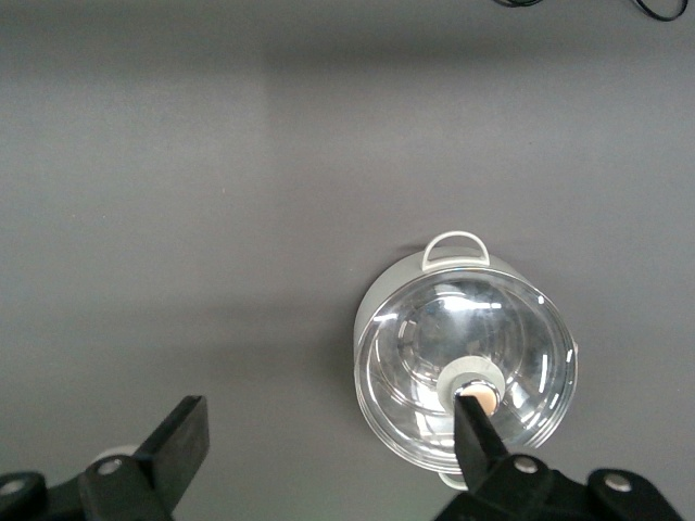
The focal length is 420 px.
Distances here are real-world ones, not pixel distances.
distance the spot at <226, 343> to the spot at <35, 48>: 455 millimeters
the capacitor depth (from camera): No capacitor visible
distance from camera to the spot at <327, 477>: 632 millimeters
grey pot pixel: <465, 365>
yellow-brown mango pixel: Can't see any yellow-brown mango
